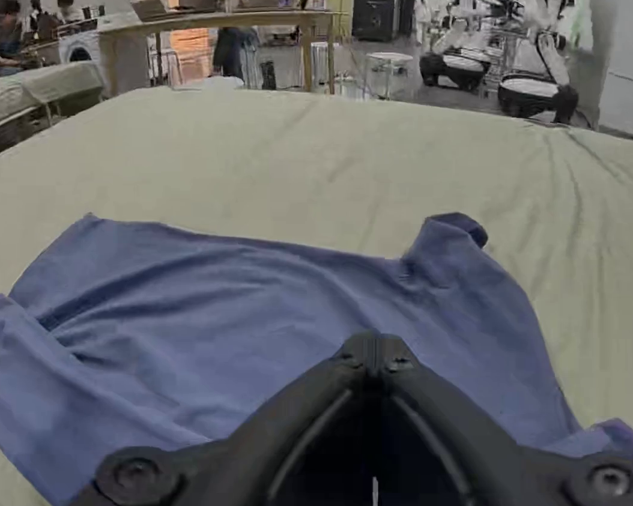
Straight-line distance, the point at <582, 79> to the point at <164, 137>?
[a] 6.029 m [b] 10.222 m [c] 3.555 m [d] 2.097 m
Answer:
[c]
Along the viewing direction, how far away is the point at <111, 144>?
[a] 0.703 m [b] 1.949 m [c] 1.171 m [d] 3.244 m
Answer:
[a]
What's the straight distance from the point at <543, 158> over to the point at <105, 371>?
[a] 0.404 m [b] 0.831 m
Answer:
[b]
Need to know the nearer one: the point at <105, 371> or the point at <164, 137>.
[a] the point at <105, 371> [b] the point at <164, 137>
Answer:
[a]
